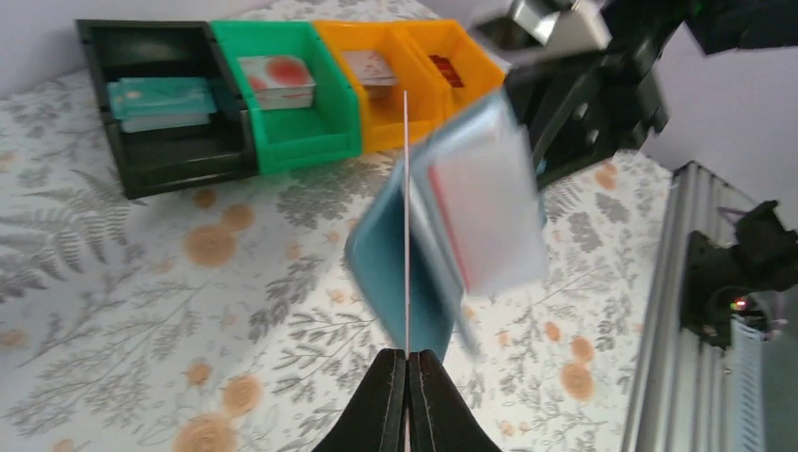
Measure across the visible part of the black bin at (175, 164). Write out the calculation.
Physical size ≈ 12.0 cm
Opposite edges: (101, 115), (234, 79)
Size in the image = √((234 - 101)² + (115 - 79)²) = 138 px
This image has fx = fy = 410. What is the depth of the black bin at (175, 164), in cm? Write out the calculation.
Depth = focal length · physical size / size in the image = 410 · 12.0 / 138 = 35.7 cm
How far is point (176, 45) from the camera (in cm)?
43.9
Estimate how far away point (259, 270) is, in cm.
39.0
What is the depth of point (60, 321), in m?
0.315
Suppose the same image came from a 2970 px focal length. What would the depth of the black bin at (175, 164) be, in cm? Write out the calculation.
Depth = focal length · physical size / size in the image = 2970 · 12.0 / 138 = 258.3 cm
